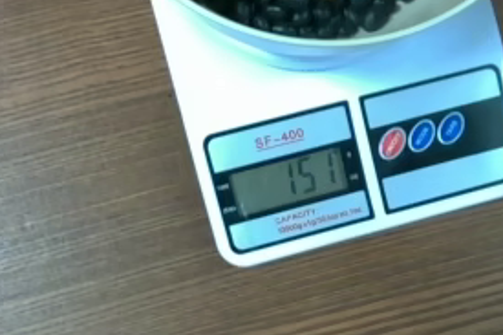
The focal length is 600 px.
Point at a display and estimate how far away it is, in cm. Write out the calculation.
Position in the image: (302, 178)
Edge pixels: (234, 197), (340, 168)
Apparent size = √((340 − 234)² + (197 − 168)²) = 110 px
True size ≈ 5.0 cm
Depth = focal length × true size ÷ apparent size = 600 × 5.0 ÷ 110 = 27.3 cm
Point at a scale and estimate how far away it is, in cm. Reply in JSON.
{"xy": [355, 149], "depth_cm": 27.2}
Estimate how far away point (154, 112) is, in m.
0.284
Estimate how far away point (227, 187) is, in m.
0.268
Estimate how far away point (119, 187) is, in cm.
28.2
